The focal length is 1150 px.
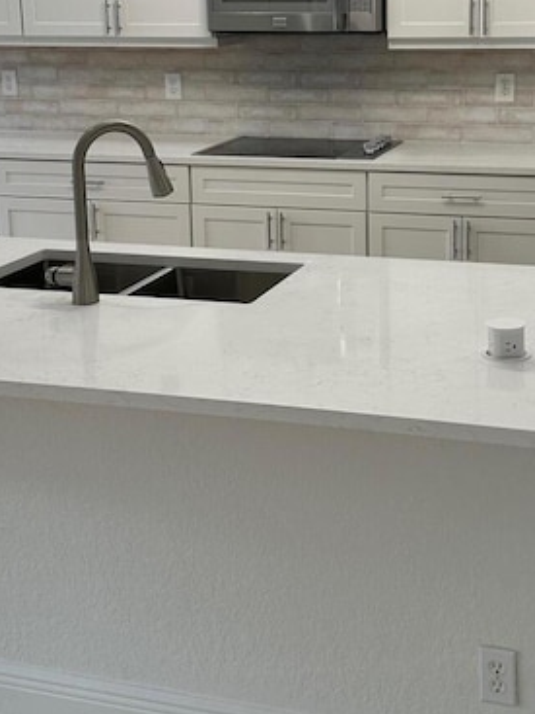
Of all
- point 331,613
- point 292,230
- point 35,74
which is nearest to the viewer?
point 331,613

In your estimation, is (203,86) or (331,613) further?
(203,86)

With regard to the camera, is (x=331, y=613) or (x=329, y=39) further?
(x=329, y=39)

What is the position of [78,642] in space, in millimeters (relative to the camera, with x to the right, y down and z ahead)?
(-367, 552, 2384)

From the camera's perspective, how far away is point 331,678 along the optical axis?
2.19 meters

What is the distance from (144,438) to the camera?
218 centimetres

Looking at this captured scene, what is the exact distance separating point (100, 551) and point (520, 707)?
2.70 feet

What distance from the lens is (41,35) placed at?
14.8ft

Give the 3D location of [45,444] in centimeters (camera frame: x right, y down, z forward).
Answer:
(-42, 16, 227)

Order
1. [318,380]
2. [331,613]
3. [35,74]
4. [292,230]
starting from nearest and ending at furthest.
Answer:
1. [318,380]
2. [331,613]
3. [292,230]
4. [35,74]

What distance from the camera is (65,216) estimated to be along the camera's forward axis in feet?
14.7

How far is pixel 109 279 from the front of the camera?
9.19ft

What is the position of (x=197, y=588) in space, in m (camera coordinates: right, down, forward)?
(-0.13, 0.43, 2.24)

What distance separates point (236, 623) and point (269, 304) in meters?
0.60

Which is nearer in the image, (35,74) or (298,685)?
(298,685)

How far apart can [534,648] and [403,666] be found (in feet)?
0.79

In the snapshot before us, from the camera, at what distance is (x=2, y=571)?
94.0 inches

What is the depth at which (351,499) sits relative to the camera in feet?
6.78

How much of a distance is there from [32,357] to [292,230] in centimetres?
221

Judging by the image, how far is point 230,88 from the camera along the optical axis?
4.67 meters

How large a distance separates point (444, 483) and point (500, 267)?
0.65m

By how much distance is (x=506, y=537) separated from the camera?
198cm

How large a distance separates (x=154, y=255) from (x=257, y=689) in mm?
1004
